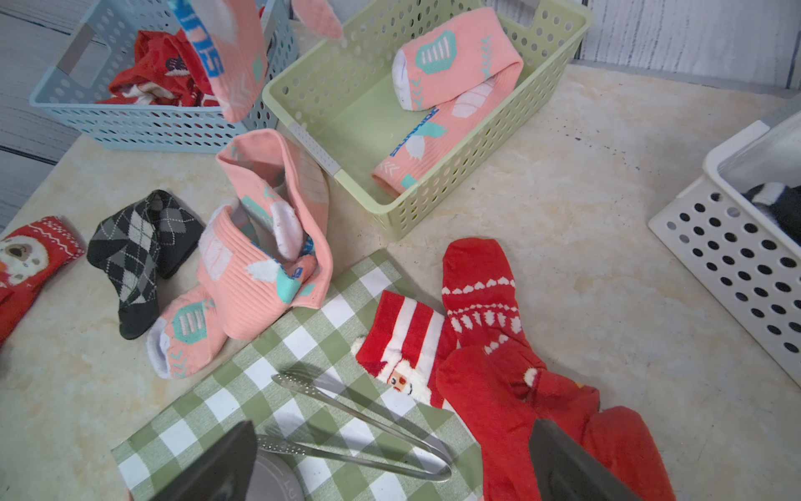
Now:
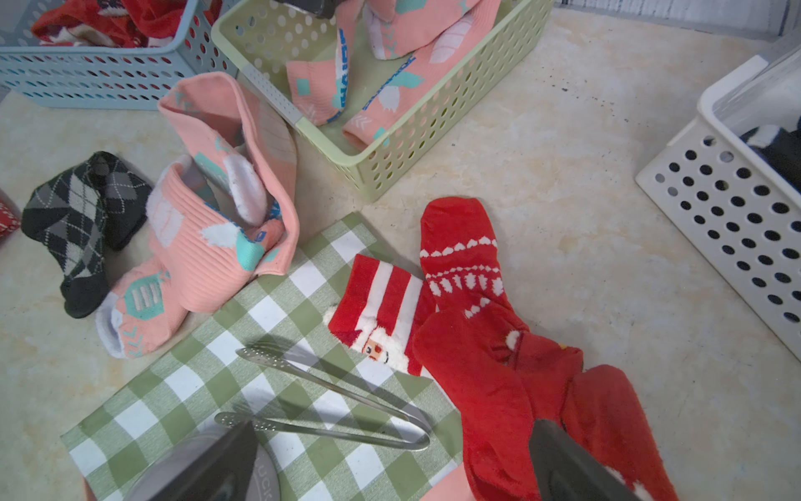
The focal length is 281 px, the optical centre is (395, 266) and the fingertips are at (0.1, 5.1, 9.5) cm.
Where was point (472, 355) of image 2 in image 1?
[492, 392]
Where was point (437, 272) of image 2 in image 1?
[458, 308]
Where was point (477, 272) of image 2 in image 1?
[495, 310]
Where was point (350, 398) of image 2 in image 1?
[375, 427]
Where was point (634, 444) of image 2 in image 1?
[650, 488]
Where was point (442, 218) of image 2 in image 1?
[463, 258]
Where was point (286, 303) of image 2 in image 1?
[317, 333]
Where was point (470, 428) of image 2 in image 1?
[490, 462]
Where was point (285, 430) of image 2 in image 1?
[313, 455]
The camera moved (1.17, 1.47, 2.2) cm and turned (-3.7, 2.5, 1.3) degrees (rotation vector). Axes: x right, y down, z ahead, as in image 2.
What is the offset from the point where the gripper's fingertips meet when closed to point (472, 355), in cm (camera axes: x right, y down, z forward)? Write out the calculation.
In image 1: (492, 392)
Lens distortion: small, but non-square pixels can throw off triangulation
Depth ≈ 20.3 cm
Right of the camera ≈ 5.6 cm
Down from the camera ≈ 6.0 cm
Offset = (right, down, depth) - fingertips = (5.6, 6.0, 20.3) - (0.1, 5.1, 9.5) = (5.5, 0.9, 10.8) cm
If I closed now, would that point be between the fingertips? no
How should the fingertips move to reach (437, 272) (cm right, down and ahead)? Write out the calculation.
In image 1: (458, 308)
Lens distortion: small, but non-square pixels can throw off triangulation
Depth ≈ 25.2 cm
Right of the camera = (x - centre x) * depth / focal length = (437 - 395) * 25.2 / 281 = 3.8 cm
Down from the camera = (y - centre y) * depth / focal length = (272 - 266) * 25.2 / 281 = 0.5 cm
Offset = (right, down, depth) - fingertips = (3.8, 0.5, 25.2) - (0.1, 5.1, 9.5) = (3.7, -4.6, 15.7) cm
If I closed now, would that point be between the fingertips? no
